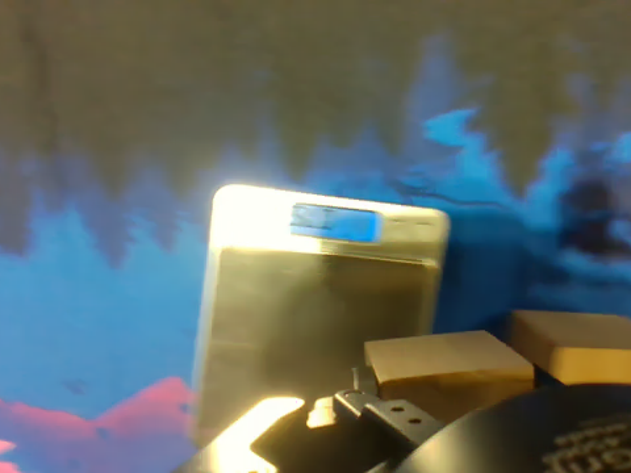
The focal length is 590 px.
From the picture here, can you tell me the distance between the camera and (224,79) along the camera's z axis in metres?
0.27

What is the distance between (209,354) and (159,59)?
136 mm

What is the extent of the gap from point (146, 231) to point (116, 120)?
52mm

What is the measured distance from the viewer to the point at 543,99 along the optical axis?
27.6cm

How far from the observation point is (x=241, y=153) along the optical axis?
27.6 centimetres

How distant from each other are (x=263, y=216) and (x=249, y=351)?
0.06 metres

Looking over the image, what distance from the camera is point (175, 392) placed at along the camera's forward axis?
11.55 inches

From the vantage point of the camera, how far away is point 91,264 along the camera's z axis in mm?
282

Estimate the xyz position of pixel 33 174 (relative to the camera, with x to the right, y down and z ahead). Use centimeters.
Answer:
(-12.6, -2.8, 27.5)

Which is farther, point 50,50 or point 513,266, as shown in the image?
point 513,266

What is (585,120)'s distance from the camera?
279mm

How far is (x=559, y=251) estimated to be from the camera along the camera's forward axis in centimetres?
28.8

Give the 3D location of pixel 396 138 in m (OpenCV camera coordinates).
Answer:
(0.038, -0.046, 0.277)

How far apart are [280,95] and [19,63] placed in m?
0.11

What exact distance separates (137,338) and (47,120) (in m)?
0.11

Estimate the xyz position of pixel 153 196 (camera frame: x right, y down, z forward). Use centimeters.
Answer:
(-7.4, -1.8, 27.8)

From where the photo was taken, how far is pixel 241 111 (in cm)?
27.3

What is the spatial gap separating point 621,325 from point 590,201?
6.1cm

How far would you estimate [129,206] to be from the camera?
279 mm
